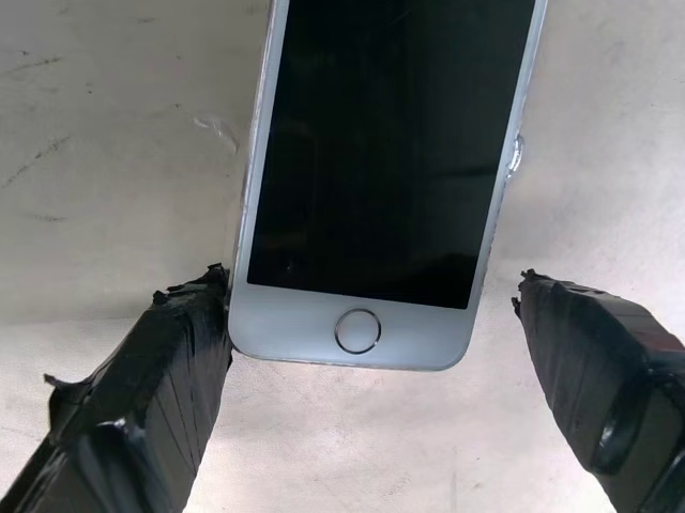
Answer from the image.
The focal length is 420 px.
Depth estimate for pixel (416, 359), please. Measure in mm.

97

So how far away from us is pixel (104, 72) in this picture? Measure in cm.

8.9

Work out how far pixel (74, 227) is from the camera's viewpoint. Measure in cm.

9.5

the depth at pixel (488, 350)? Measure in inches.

4.9

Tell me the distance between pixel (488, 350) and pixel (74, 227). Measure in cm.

11.4

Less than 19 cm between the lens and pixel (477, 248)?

yep

